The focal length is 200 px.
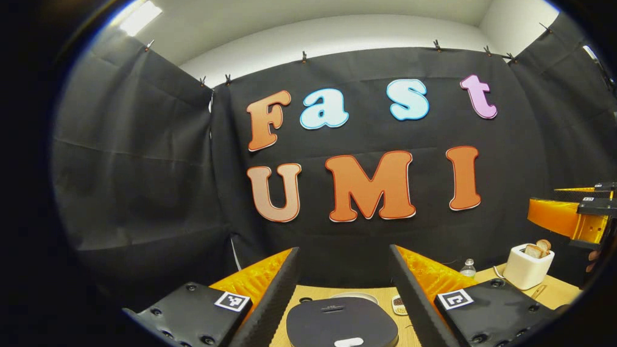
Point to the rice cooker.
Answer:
[342, 333]

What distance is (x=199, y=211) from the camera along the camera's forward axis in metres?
0.922

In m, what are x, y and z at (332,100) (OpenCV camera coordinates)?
(0.105, -0.397, 0.870)

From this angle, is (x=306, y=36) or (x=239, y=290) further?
(x=306, y=36)

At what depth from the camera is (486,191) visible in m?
0.556

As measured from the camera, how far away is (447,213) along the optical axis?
622 millimetres

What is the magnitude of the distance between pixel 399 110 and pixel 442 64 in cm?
41.8

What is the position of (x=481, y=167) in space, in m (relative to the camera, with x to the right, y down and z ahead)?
(0.711, -0.022, 0.573)

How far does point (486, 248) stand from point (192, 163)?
155.7 cm

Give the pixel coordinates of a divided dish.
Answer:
(399, 304)

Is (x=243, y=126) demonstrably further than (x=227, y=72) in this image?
No

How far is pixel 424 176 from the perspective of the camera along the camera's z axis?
2.208 feet

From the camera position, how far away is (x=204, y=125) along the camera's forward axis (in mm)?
1100

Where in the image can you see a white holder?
(527, 266)

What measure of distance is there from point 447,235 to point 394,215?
0.857 feet

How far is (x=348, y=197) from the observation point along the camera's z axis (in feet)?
2.595

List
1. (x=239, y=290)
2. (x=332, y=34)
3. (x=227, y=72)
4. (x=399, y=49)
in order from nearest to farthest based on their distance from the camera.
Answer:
(x=239, y=290) → (x=399, y=49) → (x=332, y=34) → (x=227, y=72)

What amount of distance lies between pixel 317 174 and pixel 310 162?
2.86 inches

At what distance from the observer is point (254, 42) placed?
1248 mm

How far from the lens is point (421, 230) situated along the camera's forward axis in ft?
2.175

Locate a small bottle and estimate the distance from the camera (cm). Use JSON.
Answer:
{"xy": [468, 268], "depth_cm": 38.9}
